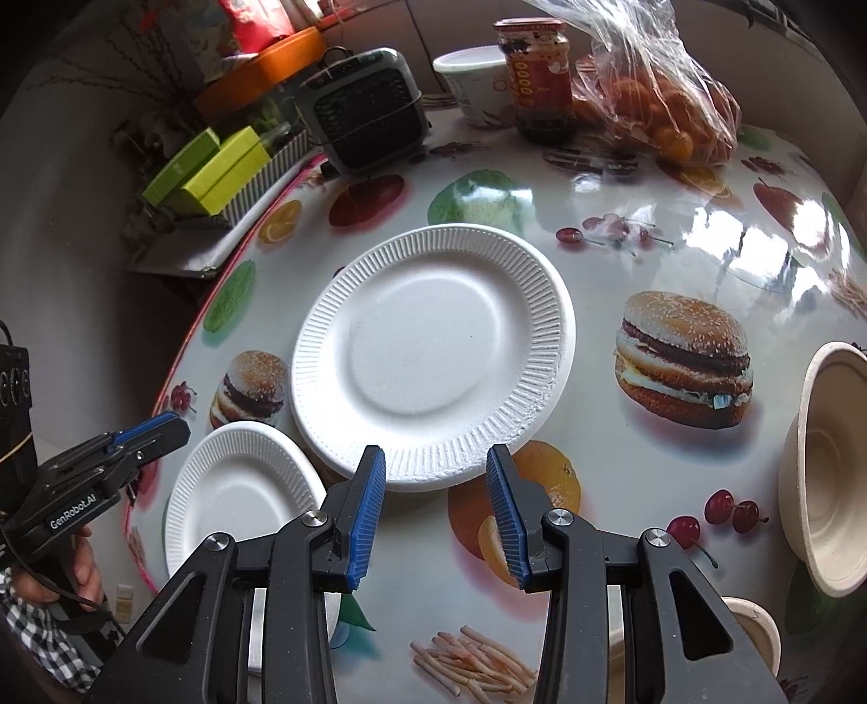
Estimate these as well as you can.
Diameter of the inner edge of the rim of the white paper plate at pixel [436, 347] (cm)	15.9
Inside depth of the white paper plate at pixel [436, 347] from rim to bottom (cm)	1.3
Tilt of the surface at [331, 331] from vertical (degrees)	68
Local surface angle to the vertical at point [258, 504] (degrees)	87
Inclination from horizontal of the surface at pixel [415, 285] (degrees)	1
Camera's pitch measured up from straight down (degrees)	33
